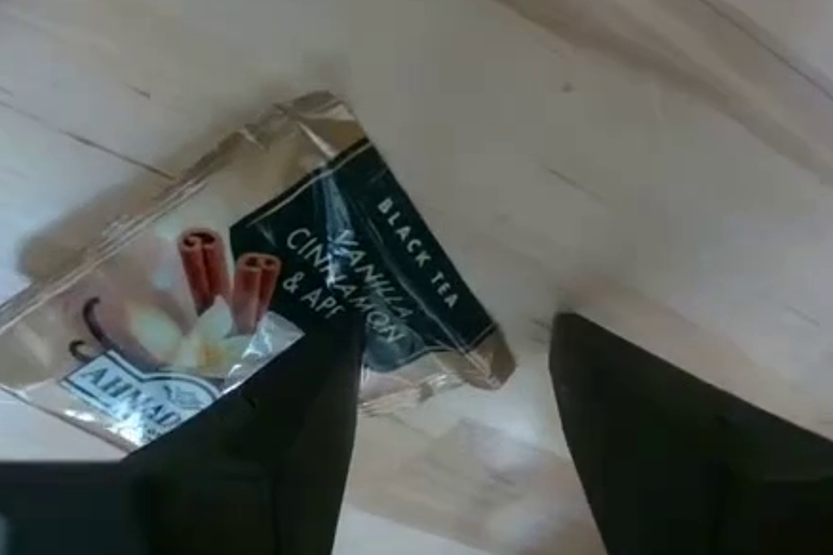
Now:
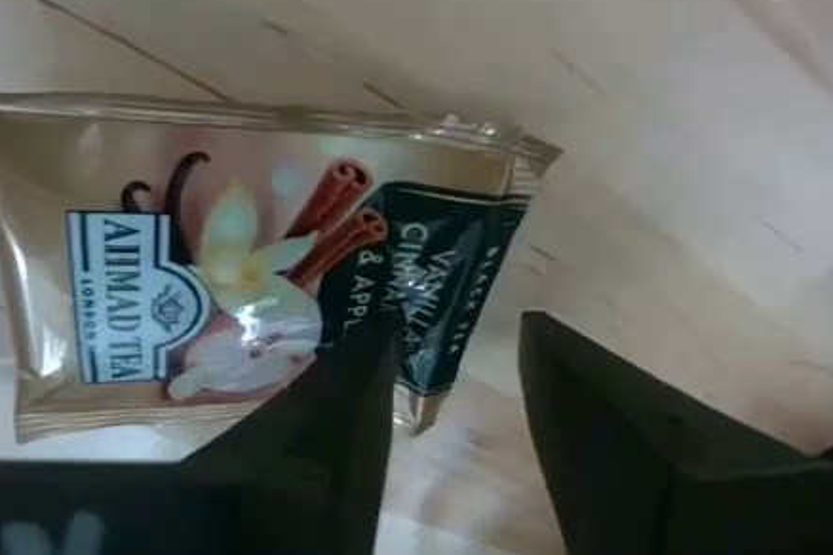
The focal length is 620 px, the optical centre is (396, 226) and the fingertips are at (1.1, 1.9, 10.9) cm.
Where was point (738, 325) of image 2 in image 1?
[758, 390]
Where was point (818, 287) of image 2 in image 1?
out of view
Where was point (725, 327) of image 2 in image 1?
[744, 392]
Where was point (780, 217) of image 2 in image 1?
[792, 297]
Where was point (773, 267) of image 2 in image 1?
[789, 340]
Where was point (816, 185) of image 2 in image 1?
[829, 267]
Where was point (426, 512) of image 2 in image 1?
[456, 532]
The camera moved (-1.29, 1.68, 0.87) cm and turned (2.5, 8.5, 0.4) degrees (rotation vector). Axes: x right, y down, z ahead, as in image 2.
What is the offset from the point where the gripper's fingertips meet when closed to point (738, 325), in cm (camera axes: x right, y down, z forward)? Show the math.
In image 1: (758, 390)
Lens distortion: small
Without the rotation = (758, 390) rotated by (-2.5, -8.5, -0.4) degrees = (648, 404)
Parallax in x = 648 - 738 = -90 px
Pixels from centre = 648 - 396 = 252 px
Depth = (focal length * move right - pixels from centre * move ahead) / parallax = (620 * (-1.29) - 252 * 0.87) / (-90) = (-799.8 - 219.24) / (-90) = -1019.04 / (-90) = 11.3 cm
Right of the camera = (x - centre x) * depth / focal length = (738 - 396) * 11.3 / 620 = 6.2 cm
Down from the camera = (y - centre y) * depth / focal length = (325 - 226) * 11.3 / 620 = 1.8 cm
From the fingertips = (right, down, depth) - fingertips = (6.2, 1.8, 11.3) - (1.1, 1.9, 10.9) = (5.1, -0.1, 0.4) cm
Between the fingers? no
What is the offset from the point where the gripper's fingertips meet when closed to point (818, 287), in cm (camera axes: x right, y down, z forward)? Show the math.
In image 1: out of view, so can't triangulate
Depth by eye ~ 11.1 cm
Right of the camera = (x - centre x) * depth / focal length = (818 - 396) * 11.1 / 620 = 7.6 cm
Down from the camera = (y - centre y) * depth / focal length = (287 - 226) * 11.1 / 620 = 1.1 cm
From the fingertips = (right, down, depth) - fingertips = (7.6, 1.1, 11.1) - (1.1, 1.9, 10.9) = (6.5, -0.8, 0.2) cm
Between the fingers? no
